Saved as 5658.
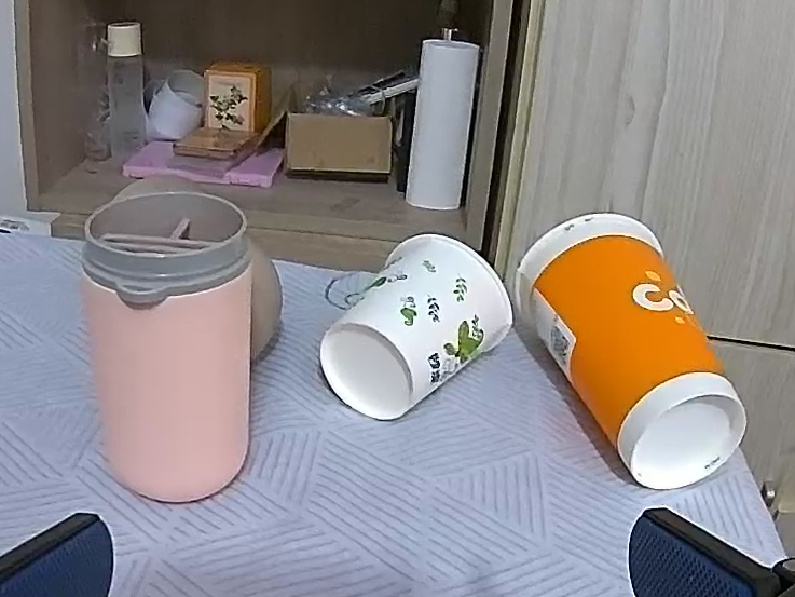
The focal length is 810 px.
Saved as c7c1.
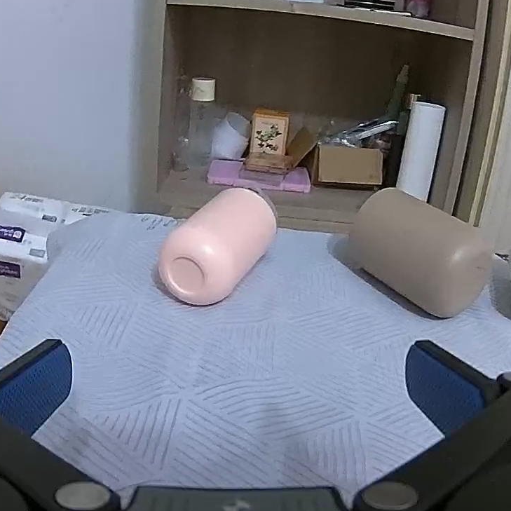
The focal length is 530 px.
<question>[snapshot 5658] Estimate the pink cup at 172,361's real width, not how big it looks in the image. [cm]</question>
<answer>Roughly 5.8 centimeters.</answer>
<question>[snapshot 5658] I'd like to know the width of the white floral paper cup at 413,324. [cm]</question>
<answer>Roughly 5.8 centimeters.</answer>
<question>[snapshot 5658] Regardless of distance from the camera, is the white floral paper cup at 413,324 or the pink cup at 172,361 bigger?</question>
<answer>The pink cup.</answer>
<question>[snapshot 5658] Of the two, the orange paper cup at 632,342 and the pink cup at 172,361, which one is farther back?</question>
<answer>The orange paper cup.</answer>
